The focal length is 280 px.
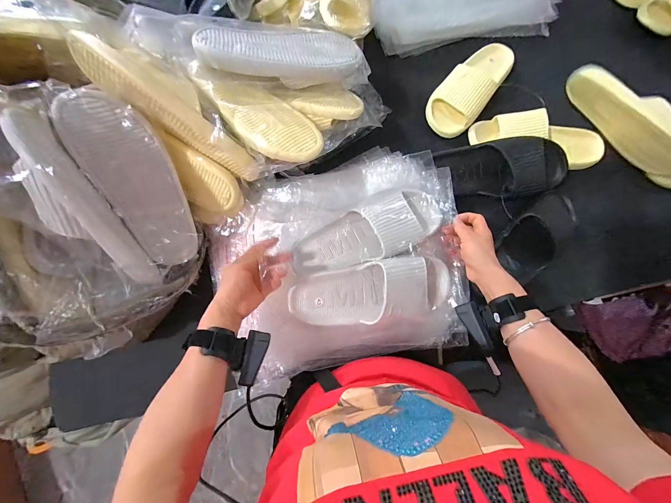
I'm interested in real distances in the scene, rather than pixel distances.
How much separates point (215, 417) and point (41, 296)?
281 millimetres

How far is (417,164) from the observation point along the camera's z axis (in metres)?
0.524

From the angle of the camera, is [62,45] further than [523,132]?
No

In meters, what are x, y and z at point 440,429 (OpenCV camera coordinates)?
(0.069, 0.118, 0.188)

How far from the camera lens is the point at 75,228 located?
1.150ft

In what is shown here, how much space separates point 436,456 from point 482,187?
20.11 inches

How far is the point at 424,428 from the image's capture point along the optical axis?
19.1 centimetres

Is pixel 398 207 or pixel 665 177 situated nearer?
pixel 398 207

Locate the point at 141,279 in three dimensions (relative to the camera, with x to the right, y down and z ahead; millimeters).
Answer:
(-283, 42, 414)

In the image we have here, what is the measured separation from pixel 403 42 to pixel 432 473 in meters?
0.789

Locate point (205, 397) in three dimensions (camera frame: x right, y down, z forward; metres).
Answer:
(-0.145, 0.162, 0.315)

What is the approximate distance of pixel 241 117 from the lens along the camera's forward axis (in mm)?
409

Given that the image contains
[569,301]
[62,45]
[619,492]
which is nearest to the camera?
[619,492]

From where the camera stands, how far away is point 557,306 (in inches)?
33.87

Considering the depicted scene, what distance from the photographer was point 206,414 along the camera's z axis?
30.8 centimetres

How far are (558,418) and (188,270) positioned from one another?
1.773ft

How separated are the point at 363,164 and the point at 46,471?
157.9 cm

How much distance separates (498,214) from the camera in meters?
0.545

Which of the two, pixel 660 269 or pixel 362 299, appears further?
pixel 660 269

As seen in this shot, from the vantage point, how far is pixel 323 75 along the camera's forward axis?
18.34 inches

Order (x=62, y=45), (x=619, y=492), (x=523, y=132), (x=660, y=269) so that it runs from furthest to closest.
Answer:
(x=660, y=269)
(x=523, y=132)
(x=62, y=45)
(x=619, y=492)

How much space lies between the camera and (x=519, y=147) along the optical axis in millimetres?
518

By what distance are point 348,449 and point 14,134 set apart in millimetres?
443
